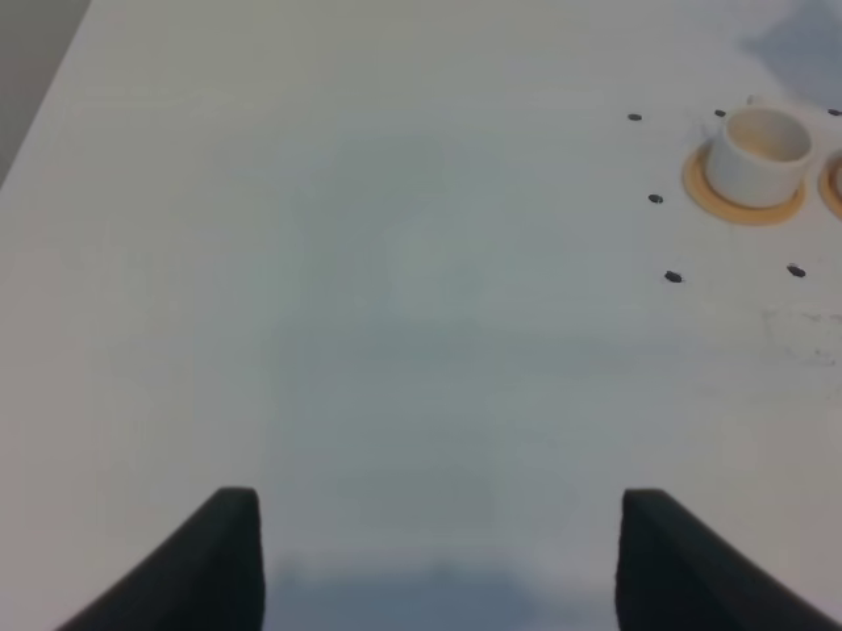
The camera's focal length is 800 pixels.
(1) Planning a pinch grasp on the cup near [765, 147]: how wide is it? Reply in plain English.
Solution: Measured across, the cup near [765, 147] comes to 0.050 meters.
